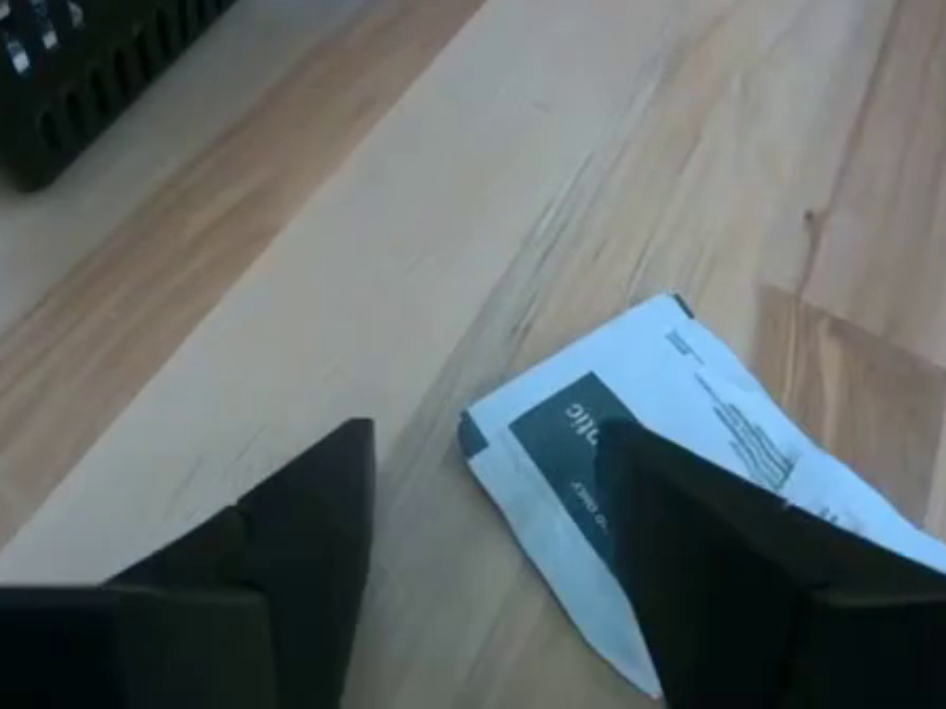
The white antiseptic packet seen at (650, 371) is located 4 centimeters from the end effector's fingertips.
